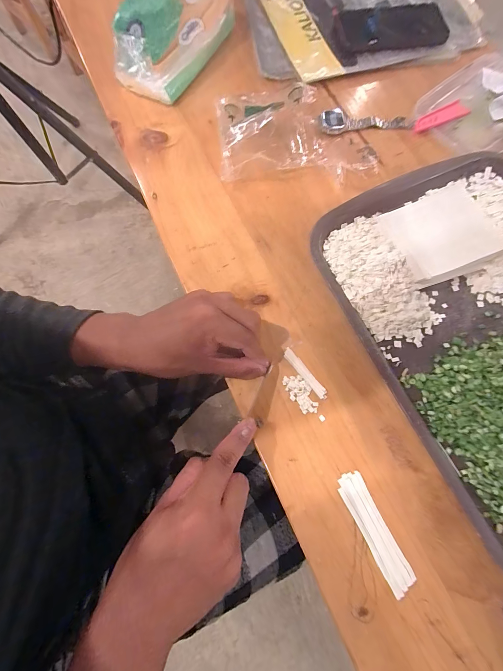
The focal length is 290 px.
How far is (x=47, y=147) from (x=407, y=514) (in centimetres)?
149.9

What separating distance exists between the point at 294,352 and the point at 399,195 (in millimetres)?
240

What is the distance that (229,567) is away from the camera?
0.203 meters

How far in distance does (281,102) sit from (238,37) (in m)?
0.206

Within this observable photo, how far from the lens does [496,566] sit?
25.5 cm

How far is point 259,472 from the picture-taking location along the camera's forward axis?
0.372 metres

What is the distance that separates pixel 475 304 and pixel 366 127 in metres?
0.281

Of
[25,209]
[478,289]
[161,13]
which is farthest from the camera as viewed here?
[25,209]

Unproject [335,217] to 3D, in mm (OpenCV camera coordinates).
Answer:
(100, -140, 343)

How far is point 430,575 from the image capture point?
0.848ft

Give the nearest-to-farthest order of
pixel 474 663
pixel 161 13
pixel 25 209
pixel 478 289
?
pixel 474 663 → pixel 478 289 → pixel 161 13 → pixel 25 209

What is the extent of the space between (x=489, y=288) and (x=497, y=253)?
0.123ft

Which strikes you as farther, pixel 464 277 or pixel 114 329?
pixel 464 277

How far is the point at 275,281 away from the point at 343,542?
267 mm

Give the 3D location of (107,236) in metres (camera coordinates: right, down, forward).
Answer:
(-0.618, -0.424, 1.242)

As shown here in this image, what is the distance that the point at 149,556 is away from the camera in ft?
0.639

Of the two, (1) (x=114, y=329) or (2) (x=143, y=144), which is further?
(2) (x=143, y=144)

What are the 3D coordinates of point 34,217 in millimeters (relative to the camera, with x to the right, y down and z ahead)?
(-944, -514, 1256)

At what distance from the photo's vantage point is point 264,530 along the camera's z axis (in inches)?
13.08

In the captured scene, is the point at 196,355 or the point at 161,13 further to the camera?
the point at 161,13

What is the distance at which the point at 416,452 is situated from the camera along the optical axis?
0.928ft

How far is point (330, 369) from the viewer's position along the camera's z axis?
31.4 cm

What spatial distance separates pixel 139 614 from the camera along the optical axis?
0.620 ft
